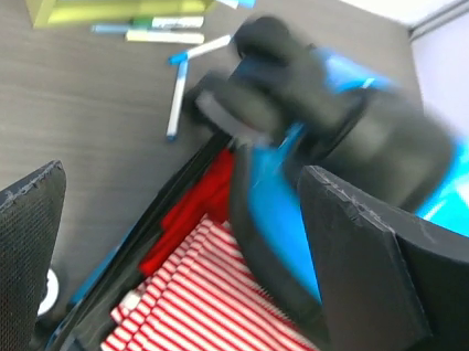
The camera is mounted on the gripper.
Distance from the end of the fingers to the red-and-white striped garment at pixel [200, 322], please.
~12.4 inches
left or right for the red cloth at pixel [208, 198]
Right
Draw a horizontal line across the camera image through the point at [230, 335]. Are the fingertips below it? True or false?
False
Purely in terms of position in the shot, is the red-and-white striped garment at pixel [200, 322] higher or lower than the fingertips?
Lower
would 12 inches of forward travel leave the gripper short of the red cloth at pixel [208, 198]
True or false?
False
